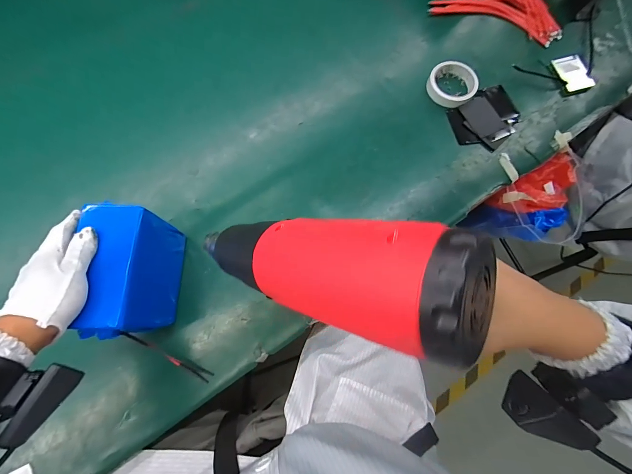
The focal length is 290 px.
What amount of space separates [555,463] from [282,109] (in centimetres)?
63.7

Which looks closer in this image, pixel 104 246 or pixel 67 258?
pixel 67 258

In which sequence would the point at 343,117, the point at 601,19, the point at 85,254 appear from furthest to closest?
the point at 601,19 > the point at 343,117 > the point at 85,254

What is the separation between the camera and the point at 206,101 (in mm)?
553

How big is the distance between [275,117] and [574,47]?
63.1 cm

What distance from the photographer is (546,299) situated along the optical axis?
195 mm

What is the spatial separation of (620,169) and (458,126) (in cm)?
39.6

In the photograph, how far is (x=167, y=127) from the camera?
1.763 ft

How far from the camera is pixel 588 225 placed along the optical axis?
709 millimetres

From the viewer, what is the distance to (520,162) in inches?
20.78

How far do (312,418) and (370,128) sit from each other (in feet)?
1.580

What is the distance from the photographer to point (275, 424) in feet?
1.360

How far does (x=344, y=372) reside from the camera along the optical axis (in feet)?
1.493

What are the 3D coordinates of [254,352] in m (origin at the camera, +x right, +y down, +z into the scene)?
(-0.093, 0.175, 0.440)

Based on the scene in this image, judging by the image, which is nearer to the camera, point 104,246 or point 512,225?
point 104,246

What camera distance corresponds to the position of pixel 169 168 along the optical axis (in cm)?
52.4

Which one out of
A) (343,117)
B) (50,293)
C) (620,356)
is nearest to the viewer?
(620,356)

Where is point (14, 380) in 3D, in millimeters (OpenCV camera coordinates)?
(-273, 130, 263)

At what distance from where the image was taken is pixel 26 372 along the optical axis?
0.894 feet

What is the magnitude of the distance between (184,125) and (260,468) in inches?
21.44

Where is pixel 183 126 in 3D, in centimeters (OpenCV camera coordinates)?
(-24.6, -20.5, 54.1)

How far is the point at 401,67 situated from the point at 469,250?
0.576m

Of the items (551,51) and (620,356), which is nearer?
(620,356)
